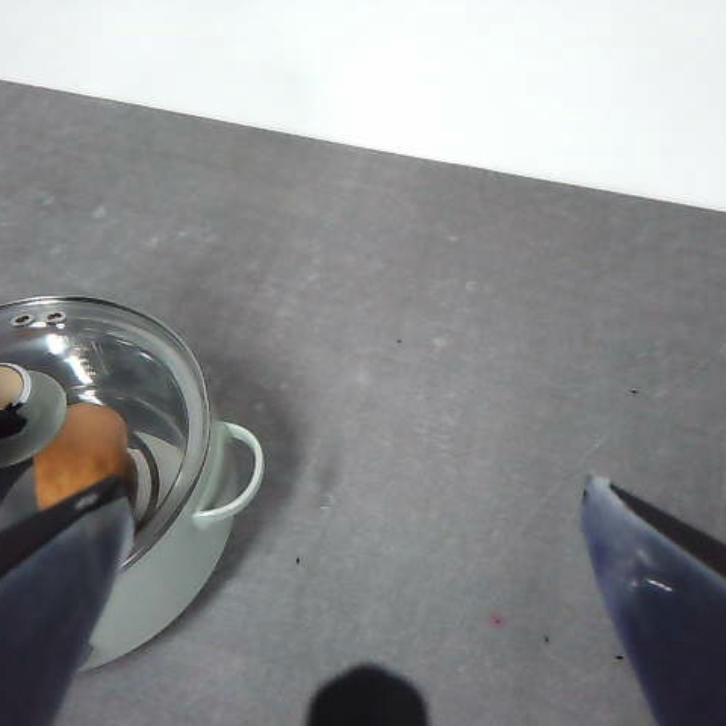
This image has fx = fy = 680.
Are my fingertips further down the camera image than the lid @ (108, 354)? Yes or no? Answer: Yes.
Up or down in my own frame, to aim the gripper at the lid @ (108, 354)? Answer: Down.
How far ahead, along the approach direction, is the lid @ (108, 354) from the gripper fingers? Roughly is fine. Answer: Roughly 0.37 meters.
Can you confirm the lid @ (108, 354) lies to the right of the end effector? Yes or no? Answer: no
